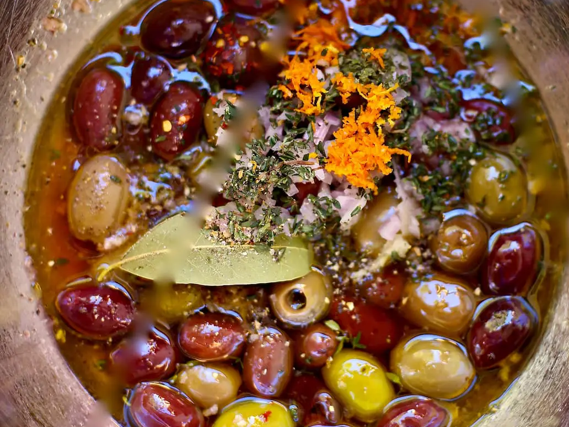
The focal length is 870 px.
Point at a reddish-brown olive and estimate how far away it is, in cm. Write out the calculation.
Location: (98, 108)
Edges: (95, 150), (102, 68)
Size in pixels = sqrt((102 - 95)^2 + (150 - 68)^2) = 82 px
Real size ≈ 2.2 cm
Depth = focal length * real size / size in pixels = 870 * 2.2 / 82 = 23.3 cm
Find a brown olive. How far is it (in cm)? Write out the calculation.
Location: (432, 366)
Edges: (391, 351), (473, 380)
Size in pixels = sqrt((473 - 391)^2 + (380 - 351)^2) = 87 px
Real size ≈ 2.3 cm
Depth = focal length * real size / size in pixels = 870 * 2.3 / 87 = 23.0 cm
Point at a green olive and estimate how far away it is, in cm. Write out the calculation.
Location: (98, 198)
Edges: (88, 240), (108, 155)
Size in pixels = sqrt((108 - 88)^2 + (240 - 155)^2) = 87 px
Real size ≈ 2.3 cm
Depth = focal length * real size / size in pixels = 870 * 2.3 / 87 = 23.0 cm
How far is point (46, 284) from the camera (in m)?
0.237
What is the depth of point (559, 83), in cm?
24.2
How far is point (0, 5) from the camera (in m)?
0.214
